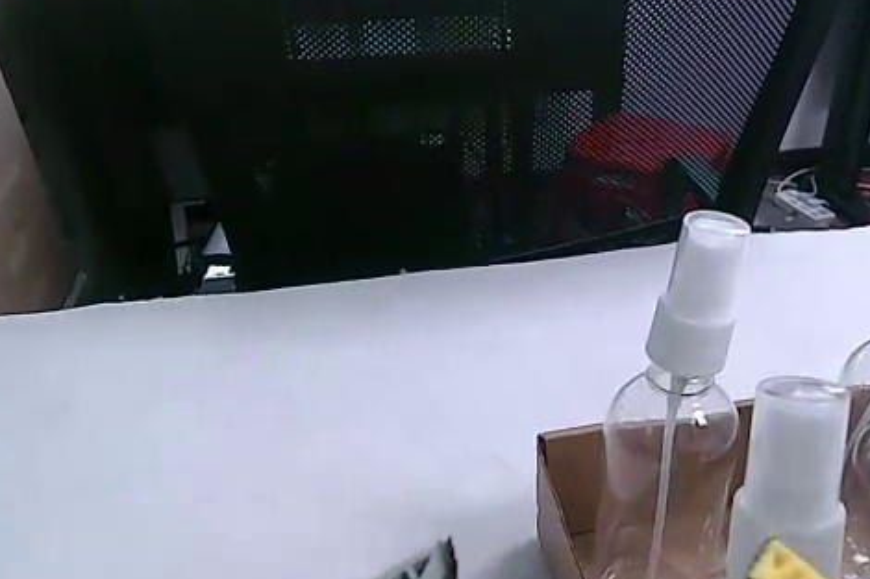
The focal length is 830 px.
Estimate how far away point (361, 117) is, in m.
0.595
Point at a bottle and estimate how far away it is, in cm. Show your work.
Pixel: (672, 420)
Opposite edges: (606, 420), (735, 430)
Size in pixels = √((735 − 606)² + (430 − 420)²) = 129 px
Actual size ≈ 4.1 cm
Distance = focal length × actual size / size in pixels = 830 × 4.1 / 129 = 26.4 cm
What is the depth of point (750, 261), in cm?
52.2
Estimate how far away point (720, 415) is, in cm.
26.1
